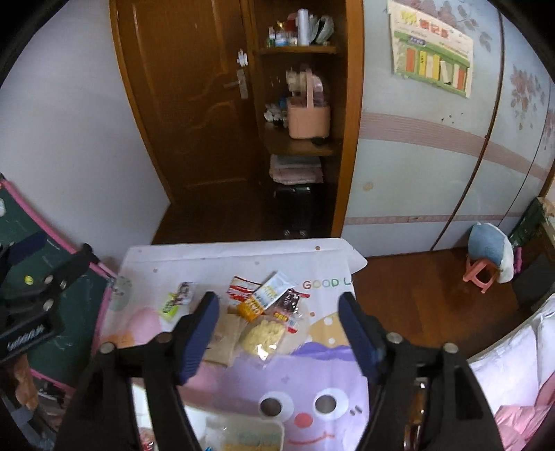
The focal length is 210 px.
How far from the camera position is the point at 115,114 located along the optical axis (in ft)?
2.792

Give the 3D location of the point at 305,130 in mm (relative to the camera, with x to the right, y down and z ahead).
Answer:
(113, -452, 801)

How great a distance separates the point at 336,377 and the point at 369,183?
2.491ft

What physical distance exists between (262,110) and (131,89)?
0.933 meters

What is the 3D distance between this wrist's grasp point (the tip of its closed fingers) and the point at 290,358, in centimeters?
29.9

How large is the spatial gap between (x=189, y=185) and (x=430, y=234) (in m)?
1.788

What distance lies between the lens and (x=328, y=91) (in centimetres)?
67.9

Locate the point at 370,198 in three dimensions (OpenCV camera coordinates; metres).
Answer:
(0.422, -0.183, 0.888)

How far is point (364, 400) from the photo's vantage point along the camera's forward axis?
28.4 centimetres

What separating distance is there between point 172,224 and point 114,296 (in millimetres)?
1225

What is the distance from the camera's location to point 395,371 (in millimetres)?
53

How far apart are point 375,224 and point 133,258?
107.5cm

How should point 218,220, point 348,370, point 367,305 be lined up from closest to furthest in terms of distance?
1. point 348,370
2. point 367,305
3. point 218,220

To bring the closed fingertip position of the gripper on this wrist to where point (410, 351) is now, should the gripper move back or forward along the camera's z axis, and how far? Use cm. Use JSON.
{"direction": "back", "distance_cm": 6.8}

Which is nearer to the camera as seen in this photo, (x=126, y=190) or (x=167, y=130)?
(x=126, y=190)

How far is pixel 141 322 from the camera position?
41.3cm

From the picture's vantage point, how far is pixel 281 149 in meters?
0.808

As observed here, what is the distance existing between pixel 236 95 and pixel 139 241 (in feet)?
3.745

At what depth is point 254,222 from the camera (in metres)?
1.528

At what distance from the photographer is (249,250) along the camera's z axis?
53.4 centimetres

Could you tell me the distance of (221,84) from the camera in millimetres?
987

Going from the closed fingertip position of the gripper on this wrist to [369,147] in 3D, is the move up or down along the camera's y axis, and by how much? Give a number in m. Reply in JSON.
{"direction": "up", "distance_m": 0.380}

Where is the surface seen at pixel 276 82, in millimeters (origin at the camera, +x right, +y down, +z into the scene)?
(-10, -905, 982)

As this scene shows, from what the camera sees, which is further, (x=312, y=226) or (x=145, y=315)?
(x=312, y=226)

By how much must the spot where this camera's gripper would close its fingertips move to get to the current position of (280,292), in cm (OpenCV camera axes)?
(0.4, 6.8, 27.8)

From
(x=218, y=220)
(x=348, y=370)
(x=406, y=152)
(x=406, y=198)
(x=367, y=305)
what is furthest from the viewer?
(x=218, y=220)

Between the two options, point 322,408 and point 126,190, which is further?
point 126,190
